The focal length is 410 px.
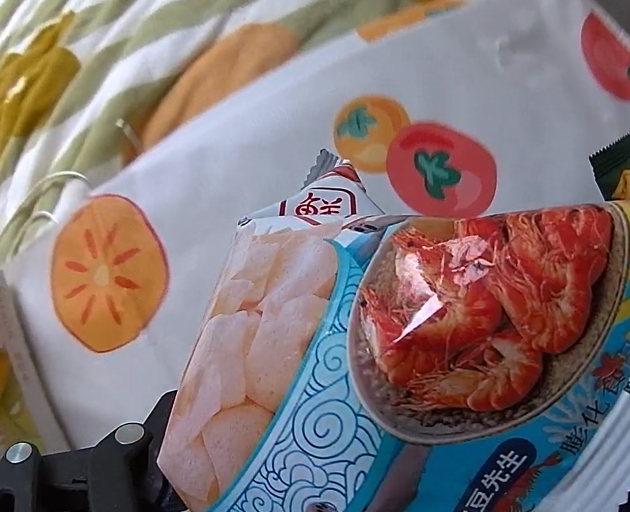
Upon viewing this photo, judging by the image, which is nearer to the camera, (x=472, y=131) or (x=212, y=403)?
(x=212, y=403)

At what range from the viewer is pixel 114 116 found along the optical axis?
50.5cm

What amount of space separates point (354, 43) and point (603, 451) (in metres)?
0.29

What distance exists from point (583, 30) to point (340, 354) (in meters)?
0.32

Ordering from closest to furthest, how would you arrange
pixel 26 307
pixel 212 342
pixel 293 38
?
1. pixel 212 342
2. pixel 26 307
3. pixel 293 38

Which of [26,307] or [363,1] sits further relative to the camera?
[363,1]

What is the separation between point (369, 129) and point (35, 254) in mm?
249

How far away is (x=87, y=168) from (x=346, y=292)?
1.733 feet

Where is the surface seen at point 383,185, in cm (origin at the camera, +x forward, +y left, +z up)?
(24.0, -4.0, 4.2)

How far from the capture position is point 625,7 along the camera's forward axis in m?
0.48

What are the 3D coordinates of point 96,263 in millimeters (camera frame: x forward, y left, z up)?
(239, 141, -5)

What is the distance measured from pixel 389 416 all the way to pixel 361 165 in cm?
20.1

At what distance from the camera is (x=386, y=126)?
248 mm

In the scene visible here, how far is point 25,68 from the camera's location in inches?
22.57

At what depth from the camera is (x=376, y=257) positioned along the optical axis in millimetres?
71

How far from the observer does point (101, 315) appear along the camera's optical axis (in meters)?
0.23

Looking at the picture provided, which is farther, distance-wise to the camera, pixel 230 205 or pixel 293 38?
pixel 293 38

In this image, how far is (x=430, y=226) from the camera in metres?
0.07

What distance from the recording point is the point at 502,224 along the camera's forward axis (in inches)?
2.52

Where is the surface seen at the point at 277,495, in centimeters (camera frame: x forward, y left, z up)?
(6.4, 0.8, -4.2)

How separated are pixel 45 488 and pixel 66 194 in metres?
0.51

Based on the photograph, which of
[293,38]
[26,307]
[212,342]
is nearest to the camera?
[212,342]

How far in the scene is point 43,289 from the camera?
23.8cm
